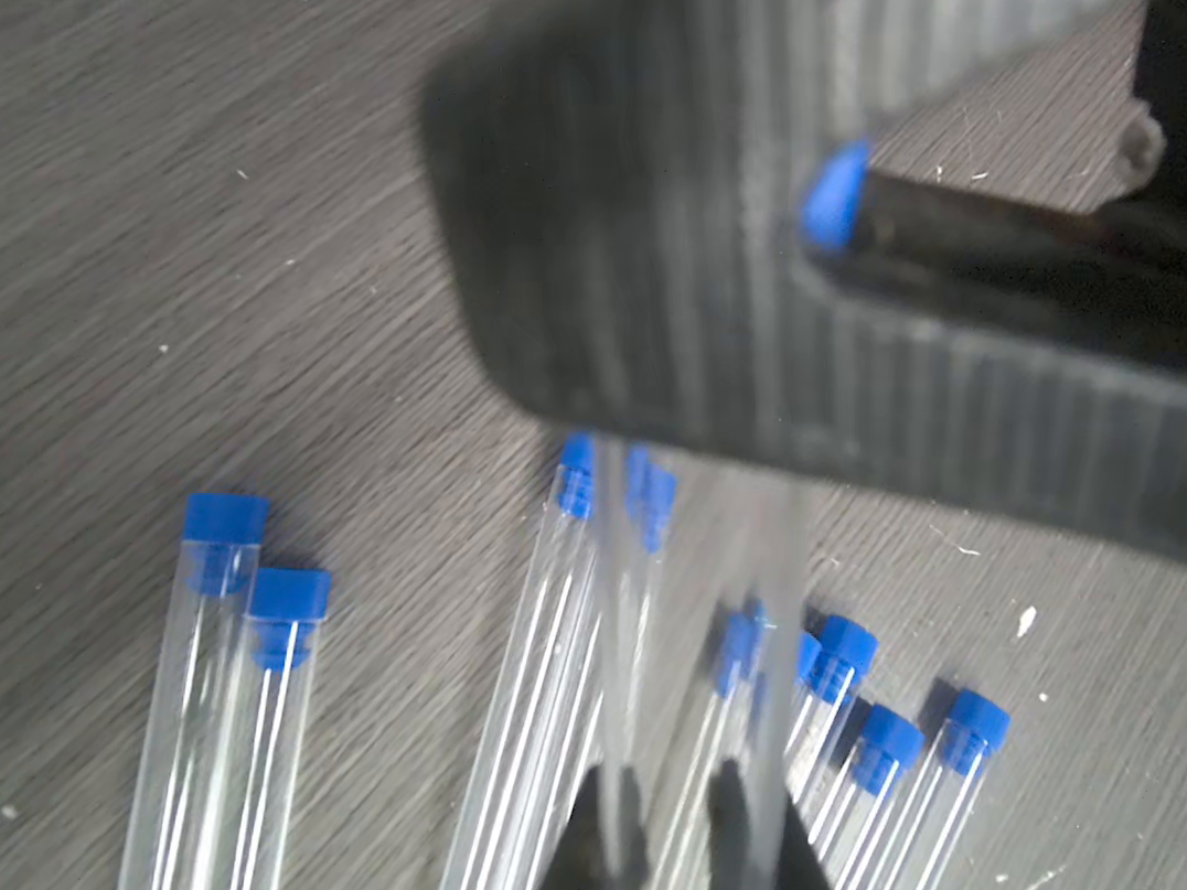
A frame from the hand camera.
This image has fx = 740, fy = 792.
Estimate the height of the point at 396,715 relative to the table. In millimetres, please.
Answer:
0 mm
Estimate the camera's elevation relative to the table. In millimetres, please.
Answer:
198 mm
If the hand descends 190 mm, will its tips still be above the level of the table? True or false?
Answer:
False
